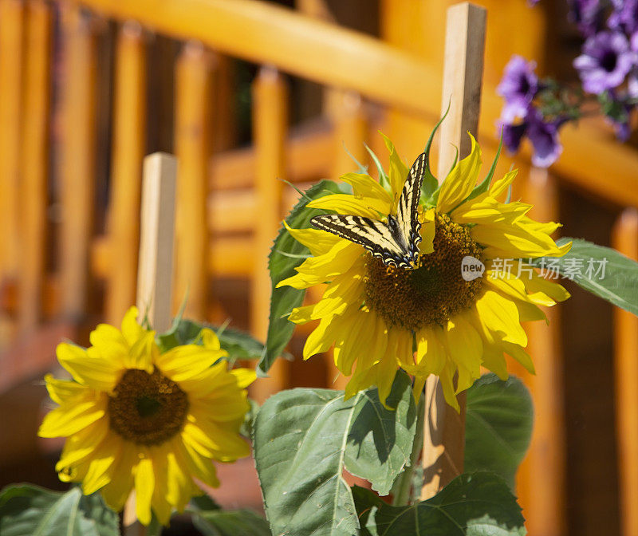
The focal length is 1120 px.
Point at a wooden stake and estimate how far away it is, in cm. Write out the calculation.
Location: (157, 240)
Endpoints: (154, 328), (160, 152)
Span in pixels = √((160 − 154)² + (328 − 152)²) = 176 px
Actual span ≈ 20.3 cm
Depth = focal length × actual span ÷ span in pixels = 1120 × 20.3 ÷ 176 = 129.2 cm
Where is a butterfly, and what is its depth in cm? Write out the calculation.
Location: (388, 231)
Endpoints: (350, 241), (418, 207)
Span in pixels = √((418 − 350)² + (241 − 207)²) = 76 px
Actual span ≈ 6.4 cm
Depth = focal length × actual span ÷ span in pixels = 1120 × 6.4 ÷ 76 = 94.3 cm
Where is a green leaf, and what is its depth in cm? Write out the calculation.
Location: (285, 271)
Endpoints: (263, 373), (319, 182)
Span in pixels = √((319 − 263)² + (373 − 182)²) = 199 px
Actual span ≈ 18.9 cm
Depth = focal length × actual span ÷ span in pixels = 1120 × 18.9 ÷ 199 = 106.4 cm
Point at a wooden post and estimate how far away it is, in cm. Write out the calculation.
Location: (267, 206)
Endpoints: (260, 402), (269, 67)
Span in pixels = √((269 − 260)² + (402 − 67)²) = 335 px
Actual span ≈ 76.9 cm
Depth = focal length × actual span ÷ span in pixels = 1120 × 76.9 ÷ 335 = 257.1 cm
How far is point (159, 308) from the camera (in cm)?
126.9
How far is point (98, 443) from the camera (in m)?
1.145
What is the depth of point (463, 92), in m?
1.087
